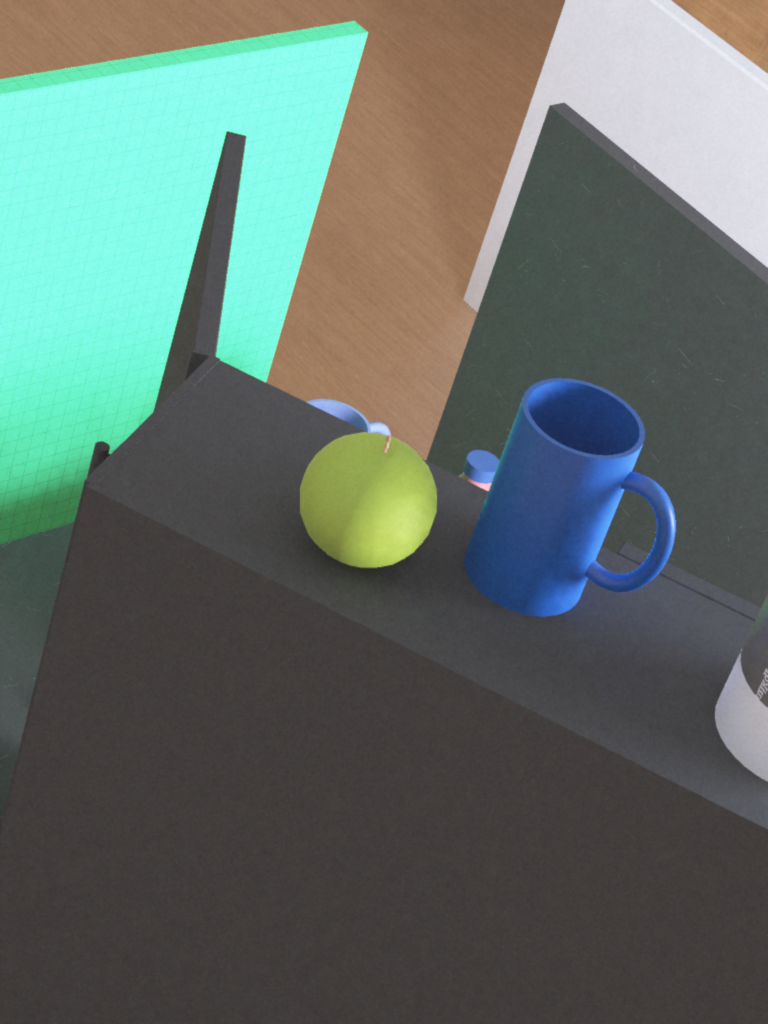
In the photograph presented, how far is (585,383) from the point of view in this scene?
4.486 feet

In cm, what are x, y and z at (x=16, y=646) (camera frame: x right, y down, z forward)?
(-31.0, 11.3, 217.2)

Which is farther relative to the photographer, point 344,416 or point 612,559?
point 344,416

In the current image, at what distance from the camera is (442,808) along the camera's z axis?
4.533 feet

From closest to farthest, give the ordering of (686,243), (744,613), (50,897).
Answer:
(744,613), (50,897), (686,243)

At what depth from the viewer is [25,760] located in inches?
58.77

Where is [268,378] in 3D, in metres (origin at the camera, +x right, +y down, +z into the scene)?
(-0.185, -0.214, 4.133)

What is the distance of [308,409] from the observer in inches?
58.04

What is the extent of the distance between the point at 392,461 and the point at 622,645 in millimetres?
163

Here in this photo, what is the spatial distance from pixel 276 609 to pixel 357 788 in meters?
0.115

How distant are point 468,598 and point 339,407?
1.063 metres

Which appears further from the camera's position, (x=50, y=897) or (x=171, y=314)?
(x=171, y=314)

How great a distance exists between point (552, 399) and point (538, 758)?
0.191 m

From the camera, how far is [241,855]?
1.461 meters

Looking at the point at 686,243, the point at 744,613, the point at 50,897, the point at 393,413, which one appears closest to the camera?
the point at 744,613

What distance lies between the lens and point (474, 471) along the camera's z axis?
87.03 inches

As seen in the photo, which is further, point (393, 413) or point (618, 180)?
point (393, 413)

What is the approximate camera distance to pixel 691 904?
1345 mm

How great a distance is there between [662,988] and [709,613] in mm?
206

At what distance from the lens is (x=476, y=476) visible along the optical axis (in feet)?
7.258

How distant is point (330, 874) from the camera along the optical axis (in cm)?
144.0

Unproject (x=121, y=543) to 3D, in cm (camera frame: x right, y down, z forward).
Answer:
(-14.1, 1.7, 137.9)

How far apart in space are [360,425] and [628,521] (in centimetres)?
27.3
